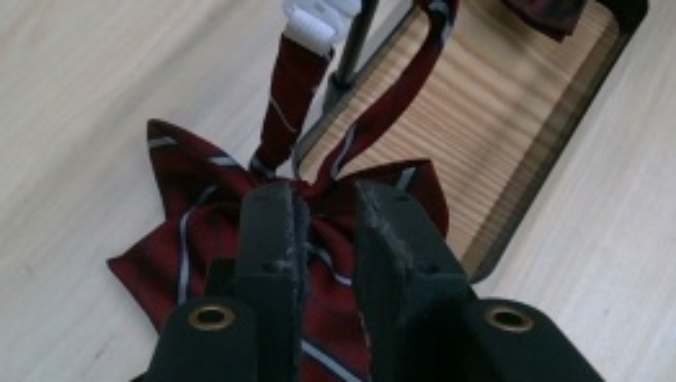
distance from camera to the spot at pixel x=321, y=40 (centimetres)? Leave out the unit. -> 12.7
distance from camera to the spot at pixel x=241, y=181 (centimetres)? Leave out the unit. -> 23.1
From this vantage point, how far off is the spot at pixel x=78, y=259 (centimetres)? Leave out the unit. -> 24.9
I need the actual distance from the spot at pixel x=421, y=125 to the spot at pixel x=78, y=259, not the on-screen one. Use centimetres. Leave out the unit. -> 17.8
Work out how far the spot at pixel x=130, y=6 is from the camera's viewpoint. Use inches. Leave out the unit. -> 12.0
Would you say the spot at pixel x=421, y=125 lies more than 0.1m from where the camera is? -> Yes.
